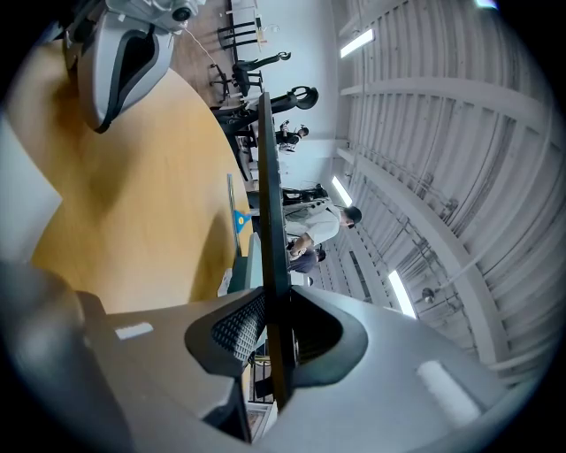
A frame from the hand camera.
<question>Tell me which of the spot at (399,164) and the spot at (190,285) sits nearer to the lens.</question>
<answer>The spot at (190,285)</answer>
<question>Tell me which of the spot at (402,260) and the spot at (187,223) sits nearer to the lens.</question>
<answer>The spot at (187,223)</answer>
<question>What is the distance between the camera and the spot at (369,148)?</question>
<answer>About 277 cm</answer>
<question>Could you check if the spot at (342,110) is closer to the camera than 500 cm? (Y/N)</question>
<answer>Y</answer>
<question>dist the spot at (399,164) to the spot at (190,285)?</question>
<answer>About 326 cm</answer>
